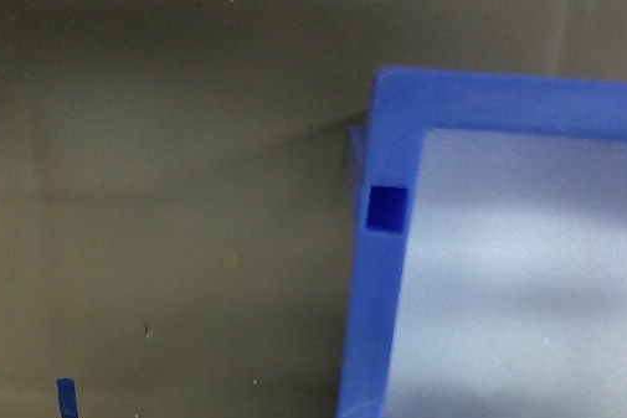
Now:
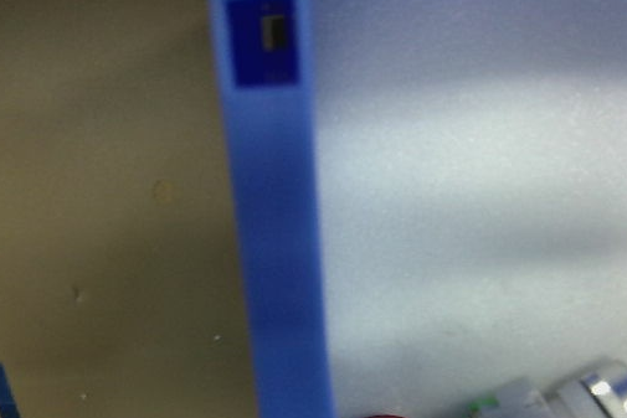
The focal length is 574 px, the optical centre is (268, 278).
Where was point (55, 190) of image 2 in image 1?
[147, 244]
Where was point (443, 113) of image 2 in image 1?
[472, 228]
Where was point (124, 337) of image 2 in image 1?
[182, 370]
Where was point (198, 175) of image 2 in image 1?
[267, 247]
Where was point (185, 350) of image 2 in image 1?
[232, 387]
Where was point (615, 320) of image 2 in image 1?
[592, 406]
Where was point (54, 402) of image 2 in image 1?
[111, 417]
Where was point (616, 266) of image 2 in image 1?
[597, 362]
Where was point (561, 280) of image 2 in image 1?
[552, 369]
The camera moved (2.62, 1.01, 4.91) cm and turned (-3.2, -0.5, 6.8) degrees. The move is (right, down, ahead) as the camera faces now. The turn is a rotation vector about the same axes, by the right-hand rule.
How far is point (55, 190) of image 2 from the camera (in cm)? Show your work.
Match in image 1: (147, 244)
Lens distortion: small
Without the rotation = (147, 244) rotated by (3.2, 0.5, -6.8) degrees = (147, 226)
Disparity in x = 147 - 55 = 92 px
Pixels from centre = 147 - 268 = -121 px
Depth = (focal length · move right - pixels from centre · move ahead) / disparity = (574 · 2.62 - (-121) · 4.91) / 92 = (1503.88 - (-594.11)) / 92 = 2097.99 / 92 = 22.8 cm
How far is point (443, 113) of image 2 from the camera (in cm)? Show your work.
Match in image 1: (472, 228)
Lens distortion: small
Without the rotation = (472, 228) rotated by (3.2, 0.5, -6.8) degrees = (470, 171)
Disparity in y = 171 - 113 = 58 px
Pixels from centre = 171 - 278 = -107 px
Depth = (focal length · move down - pixels from centre · move ahead) / disparity = (574 · 1.01 - (-107) · 4.91) / 58 = (579.74 - (-525.37)) / 58 = 1105.11 / 58 = 19.1 cm
